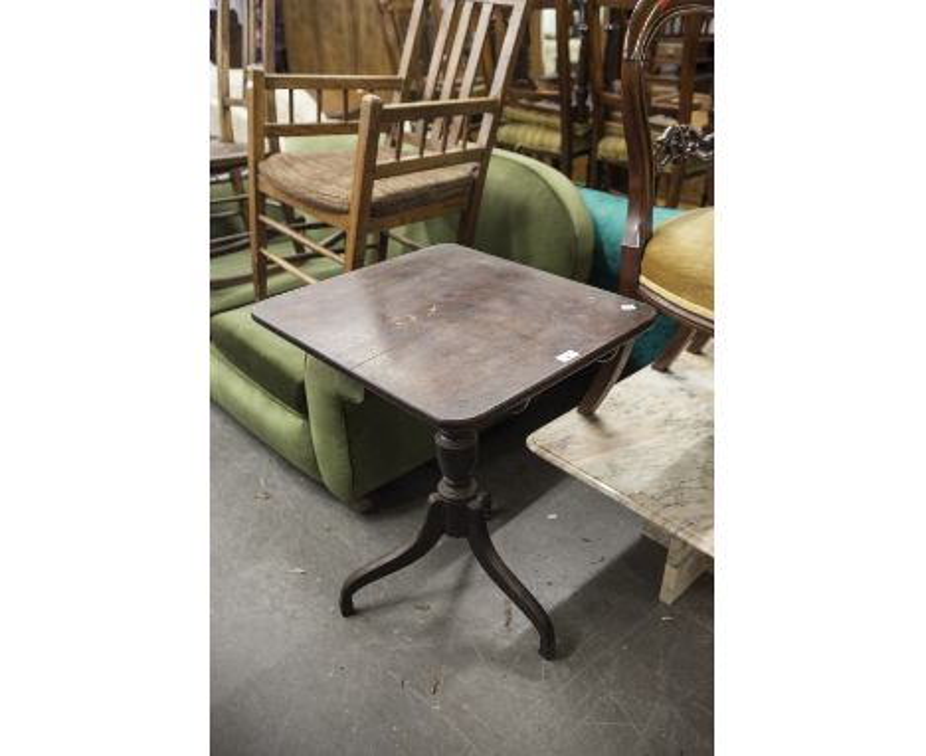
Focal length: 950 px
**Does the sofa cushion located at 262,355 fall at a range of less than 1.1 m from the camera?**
no

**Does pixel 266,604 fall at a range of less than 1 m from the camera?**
no

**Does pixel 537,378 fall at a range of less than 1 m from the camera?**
no

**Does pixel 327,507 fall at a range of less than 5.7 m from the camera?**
yes

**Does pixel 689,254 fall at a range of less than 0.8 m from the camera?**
no

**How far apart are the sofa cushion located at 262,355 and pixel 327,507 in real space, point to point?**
about 15.9 in

